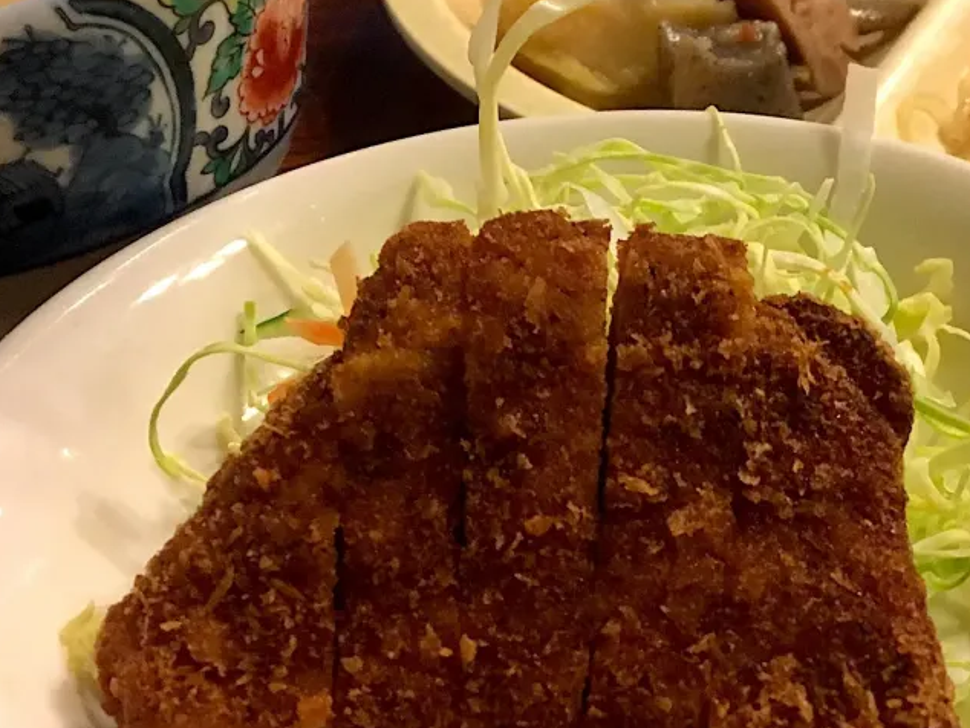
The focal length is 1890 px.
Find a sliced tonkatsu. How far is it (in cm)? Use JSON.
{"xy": [563, 554], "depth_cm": 25.6}
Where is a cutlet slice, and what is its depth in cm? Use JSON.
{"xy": [530, 487], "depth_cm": 25.7}
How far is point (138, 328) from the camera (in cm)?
30.7
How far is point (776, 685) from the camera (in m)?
0.247
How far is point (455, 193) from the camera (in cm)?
33.7
